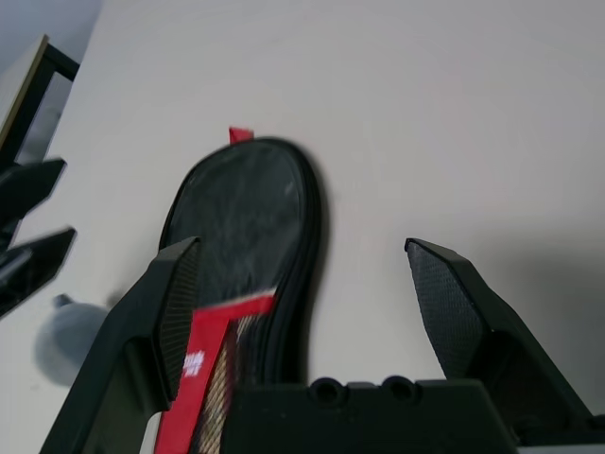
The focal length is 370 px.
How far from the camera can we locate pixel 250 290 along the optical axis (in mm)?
287

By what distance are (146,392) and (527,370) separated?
0.276 feet

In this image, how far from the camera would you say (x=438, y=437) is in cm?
5.8

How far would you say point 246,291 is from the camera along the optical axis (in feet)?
0.948

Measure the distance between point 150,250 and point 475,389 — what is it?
404mm

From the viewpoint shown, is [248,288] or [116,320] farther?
[248,288]

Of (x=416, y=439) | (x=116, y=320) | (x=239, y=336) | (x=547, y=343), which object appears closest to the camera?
(x=416, y=439)

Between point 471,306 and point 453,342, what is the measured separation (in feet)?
0.048

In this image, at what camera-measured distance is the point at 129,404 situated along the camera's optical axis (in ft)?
0.252

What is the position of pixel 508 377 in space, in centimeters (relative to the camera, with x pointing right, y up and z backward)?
(4.8, -3.4, -8.4)

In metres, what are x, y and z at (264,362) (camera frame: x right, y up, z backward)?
(-0.022, -0.092, -0.252)

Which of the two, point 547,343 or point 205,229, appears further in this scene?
point 205,229

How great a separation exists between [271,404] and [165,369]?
0.034 metres

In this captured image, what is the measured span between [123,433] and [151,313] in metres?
0.024

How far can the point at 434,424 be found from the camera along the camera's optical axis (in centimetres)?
5.9

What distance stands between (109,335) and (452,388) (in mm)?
69

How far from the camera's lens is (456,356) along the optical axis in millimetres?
96

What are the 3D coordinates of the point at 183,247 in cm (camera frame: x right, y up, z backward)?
(-3.4, -0.6, -11.3)

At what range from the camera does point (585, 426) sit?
2.54 inches

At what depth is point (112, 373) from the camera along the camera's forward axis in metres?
0.071

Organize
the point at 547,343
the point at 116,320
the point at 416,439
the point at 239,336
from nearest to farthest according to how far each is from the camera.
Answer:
the point at 416,439 < the point at 116,320 < the point at 547,343 < the point at 239,336

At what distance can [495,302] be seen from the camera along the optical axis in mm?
90

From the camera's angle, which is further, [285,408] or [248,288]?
[248,288]
